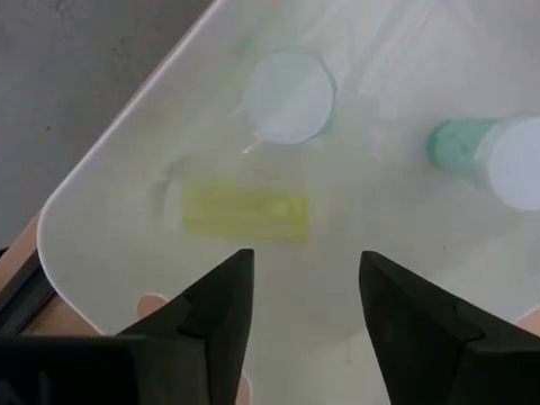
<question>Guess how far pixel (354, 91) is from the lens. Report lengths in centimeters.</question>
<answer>16.2 centimeters</answer>
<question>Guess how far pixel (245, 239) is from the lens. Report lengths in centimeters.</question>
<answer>18.7 centimeters</answer>
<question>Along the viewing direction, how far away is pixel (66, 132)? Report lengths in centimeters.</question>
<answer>109.1 centimeters</answer>
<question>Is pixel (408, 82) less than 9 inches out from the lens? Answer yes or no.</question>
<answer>yes</answer>
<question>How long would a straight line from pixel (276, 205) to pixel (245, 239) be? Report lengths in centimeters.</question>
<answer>2.4 centimeters</answer>
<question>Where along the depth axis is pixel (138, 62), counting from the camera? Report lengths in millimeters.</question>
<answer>1008 millimeters</answer>
